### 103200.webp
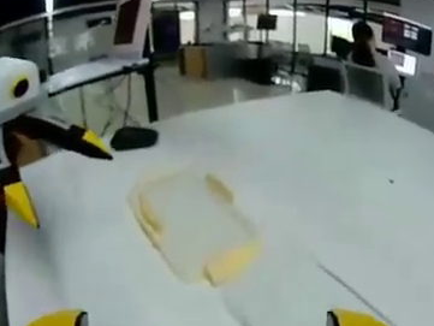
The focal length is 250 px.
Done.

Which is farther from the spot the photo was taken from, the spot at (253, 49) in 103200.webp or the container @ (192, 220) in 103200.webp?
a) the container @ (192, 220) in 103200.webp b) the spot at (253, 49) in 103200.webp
b
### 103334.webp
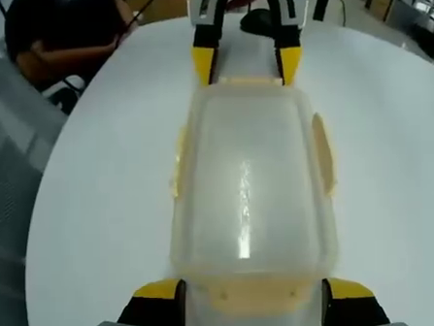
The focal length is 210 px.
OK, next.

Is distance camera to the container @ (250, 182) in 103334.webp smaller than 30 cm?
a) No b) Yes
b
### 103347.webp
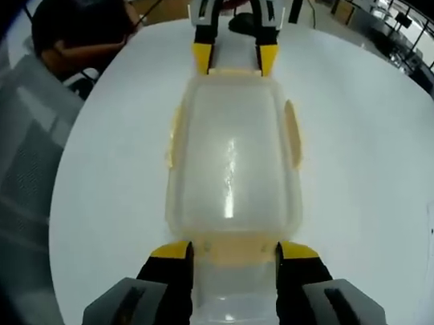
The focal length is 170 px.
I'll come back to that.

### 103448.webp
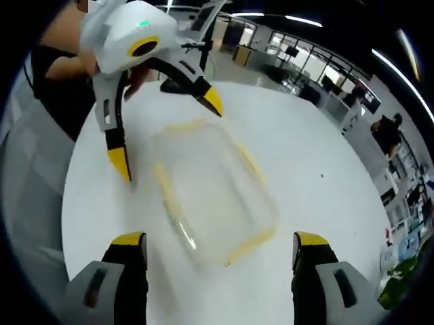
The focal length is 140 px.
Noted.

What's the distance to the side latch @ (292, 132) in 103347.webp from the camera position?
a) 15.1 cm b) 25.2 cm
a
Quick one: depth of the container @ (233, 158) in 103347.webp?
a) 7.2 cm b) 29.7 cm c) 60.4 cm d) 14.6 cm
d
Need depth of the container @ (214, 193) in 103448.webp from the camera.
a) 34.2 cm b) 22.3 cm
b
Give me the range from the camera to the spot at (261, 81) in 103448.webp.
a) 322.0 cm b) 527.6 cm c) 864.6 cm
a
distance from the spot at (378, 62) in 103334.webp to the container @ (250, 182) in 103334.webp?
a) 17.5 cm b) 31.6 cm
b
